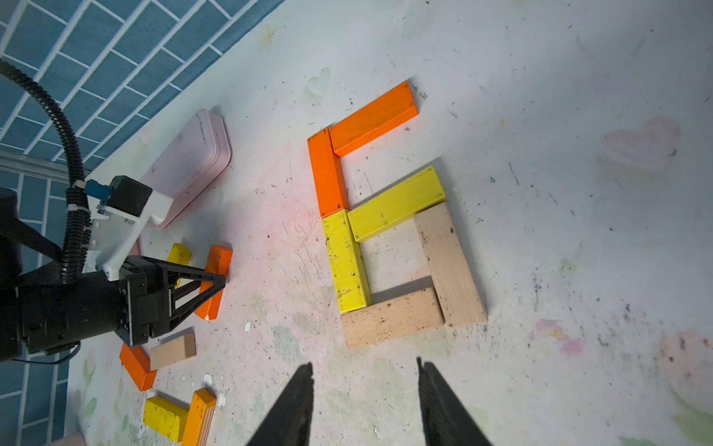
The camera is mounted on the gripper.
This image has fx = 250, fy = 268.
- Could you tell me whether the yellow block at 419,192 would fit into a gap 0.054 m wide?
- Yes.
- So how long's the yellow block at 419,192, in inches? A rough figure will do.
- 3 in.
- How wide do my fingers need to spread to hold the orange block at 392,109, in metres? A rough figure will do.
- 0.03 m.
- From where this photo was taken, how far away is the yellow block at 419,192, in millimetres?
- 215 mm.
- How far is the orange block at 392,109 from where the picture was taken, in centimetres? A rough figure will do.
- 24 cm.
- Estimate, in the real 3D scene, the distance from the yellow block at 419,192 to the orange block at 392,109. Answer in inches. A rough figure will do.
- 3 in.
